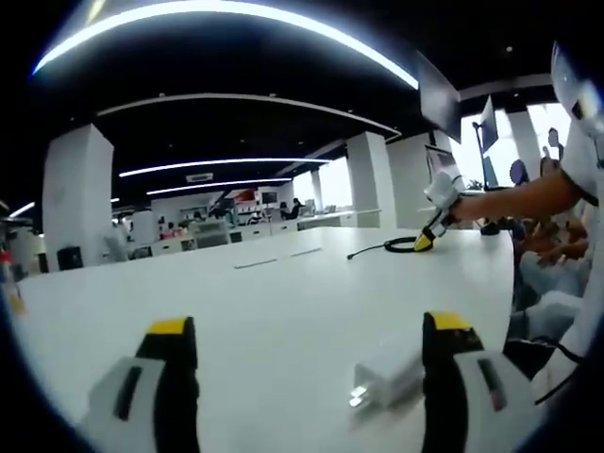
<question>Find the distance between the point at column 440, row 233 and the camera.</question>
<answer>Approx. 39.5 cm</answer>
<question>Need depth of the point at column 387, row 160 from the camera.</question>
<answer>Approx. 446.5 cm</answer>
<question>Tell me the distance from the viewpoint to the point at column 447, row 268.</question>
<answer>Approx. 30.2 cm</answer>
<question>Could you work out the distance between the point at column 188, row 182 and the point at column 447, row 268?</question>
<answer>Approx. 649.0 cm</answer>
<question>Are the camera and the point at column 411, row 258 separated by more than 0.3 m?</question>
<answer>Yes</answer>
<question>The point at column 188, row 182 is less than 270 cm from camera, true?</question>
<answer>No</answer>
